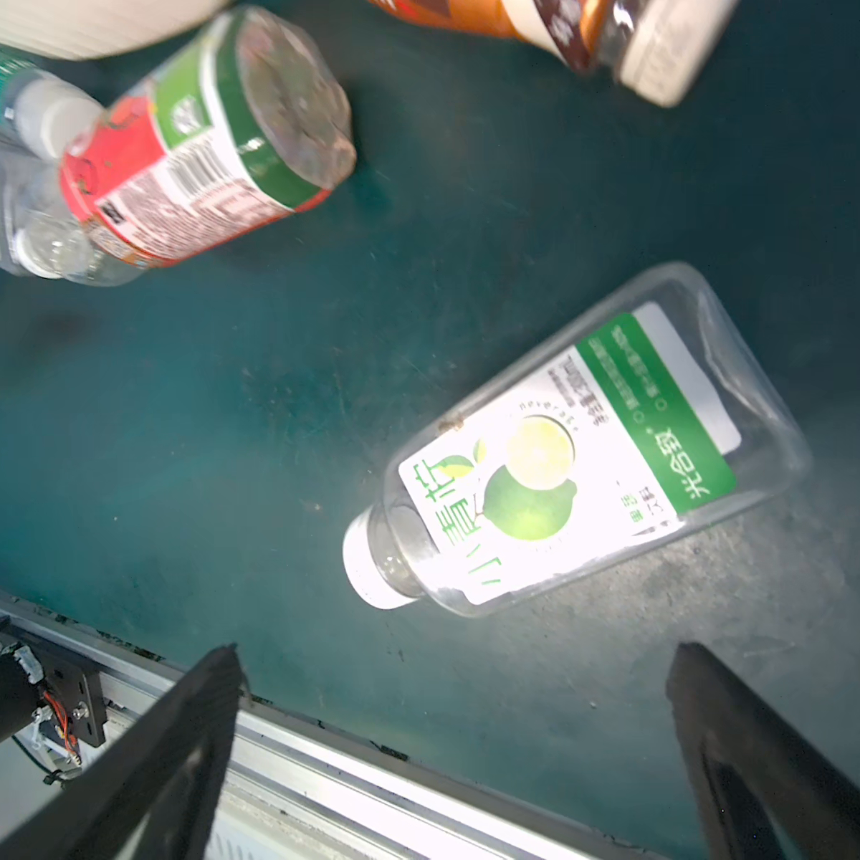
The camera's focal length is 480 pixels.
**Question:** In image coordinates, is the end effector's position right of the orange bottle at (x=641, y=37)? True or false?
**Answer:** False

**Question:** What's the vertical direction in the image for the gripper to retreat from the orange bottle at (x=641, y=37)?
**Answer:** Down

